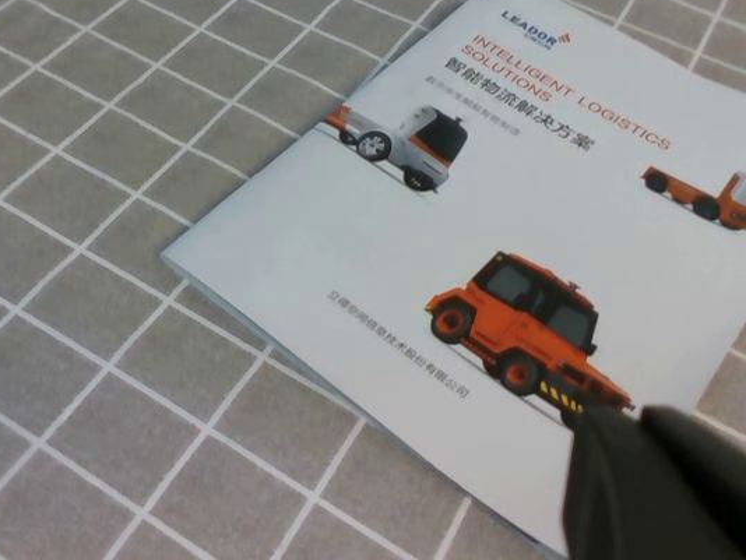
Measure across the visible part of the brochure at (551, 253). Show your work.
Actual span ≈ 21.9 cm
Edges: (348, 97), (712, 376)
Span in the image = √((712 − 348)² + (376 − 97)²) = 459 px
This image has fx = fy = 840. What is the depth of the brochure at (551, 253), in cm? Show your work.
Depth = focal length × actual span / span in the image = 840 × 21.9 / 459 = 40.1 cm
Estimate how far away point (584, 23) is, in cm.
50.7
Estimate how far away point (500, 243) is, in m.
0.400
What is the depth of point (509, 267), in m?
0.392
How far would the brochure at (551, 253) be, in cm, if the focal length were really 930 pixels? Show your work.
Depth = focal length × actual span / span in the image = 930 × 21.9 / 459 = 44.4 cm
